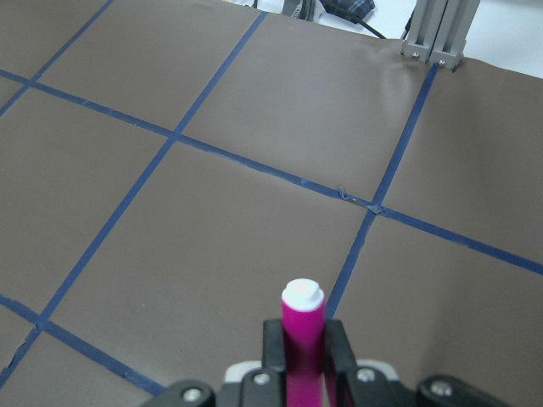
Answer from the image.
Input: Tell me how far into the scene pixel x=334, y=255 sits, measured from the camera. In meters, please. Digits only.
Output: 0.38
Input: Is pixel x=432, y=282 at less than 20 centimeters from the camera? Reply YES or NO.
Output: NO.
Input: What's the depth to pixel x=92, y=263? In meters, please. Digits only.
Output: 0.40
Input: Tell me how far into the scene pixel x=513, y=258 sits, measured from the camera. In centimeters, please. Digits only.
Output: 36
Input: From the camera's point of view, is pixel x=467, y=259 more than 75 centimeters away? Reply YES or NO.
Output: NO.
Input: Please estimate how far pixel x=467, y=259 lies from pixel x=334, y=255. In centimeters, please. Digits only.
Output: 12
